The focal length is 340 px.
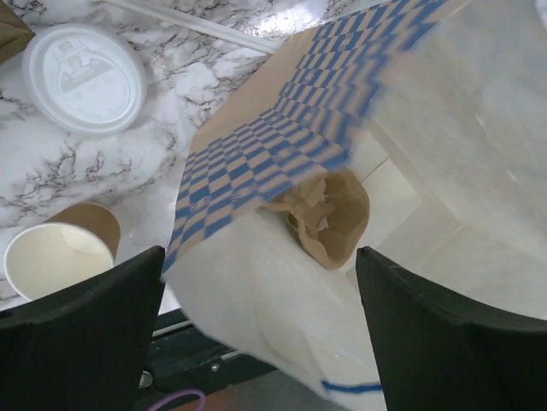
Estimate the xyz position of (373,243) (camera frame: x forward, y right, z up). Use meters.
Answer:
(0.465, 0.136, -0.047)

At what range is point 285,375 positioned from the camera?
516 mm

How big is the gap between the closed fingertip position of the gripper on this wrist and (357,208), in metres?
0.228

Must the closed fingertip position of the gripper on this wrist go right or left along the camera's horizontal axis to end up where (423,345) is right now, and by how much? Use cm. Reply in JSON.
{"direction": "right", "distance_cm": 4.3}

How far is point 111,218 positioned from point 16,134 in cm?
12.1

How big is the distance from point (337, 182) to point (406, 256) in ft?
0.509

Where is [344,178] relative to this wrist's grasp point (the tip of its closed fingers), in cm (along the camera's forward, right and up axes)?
(21.7, 8.2, 5.3)

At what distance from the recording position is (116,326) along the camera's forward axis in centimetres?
10.0

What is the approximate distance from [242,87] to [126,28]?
0.122 meters

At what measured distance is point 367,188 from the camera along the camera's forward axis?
1.421ft

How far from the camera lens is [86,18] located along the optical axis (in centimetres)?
30.8

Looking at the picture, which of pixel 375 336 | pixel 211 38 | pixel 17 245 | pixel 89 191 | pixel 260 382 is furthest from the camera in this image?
pixel 260 382

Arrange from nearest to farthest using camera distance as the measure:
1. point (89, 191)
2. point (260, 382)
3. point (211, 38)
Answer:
point (211, 38), point (89, 191), point (260, 382)

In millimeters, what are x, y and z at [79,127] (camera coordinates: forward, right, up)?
(305, -180, 76)

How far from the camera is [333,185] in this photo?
371mm

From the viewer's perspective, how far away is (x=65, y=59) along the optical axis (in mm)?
281

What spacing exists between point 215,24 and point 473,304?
34.3cm

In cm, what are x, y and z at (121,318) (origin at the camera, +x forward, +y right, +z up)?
(10.4, -4.8, -3.4)

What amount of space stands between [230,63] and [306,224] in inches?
7.32

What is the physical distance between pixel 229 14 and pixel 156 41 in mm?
77

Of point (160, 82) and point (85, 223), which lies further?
point (160, 82)

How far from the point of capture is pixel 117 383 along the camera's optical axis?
0.332ft

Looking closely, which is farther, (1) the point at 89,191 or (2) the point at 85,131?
(1) the point at 89,191

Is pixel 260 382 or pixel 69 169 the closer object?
pixel 69 169

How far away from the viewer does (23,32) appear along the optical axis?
0.850ft

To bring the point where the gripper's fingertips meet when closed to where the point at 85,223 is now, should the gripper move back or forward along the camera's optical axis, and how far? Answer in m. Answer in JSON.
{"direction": "forward", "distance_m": 0.154}

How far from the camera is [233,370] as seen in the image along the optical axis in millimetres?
492
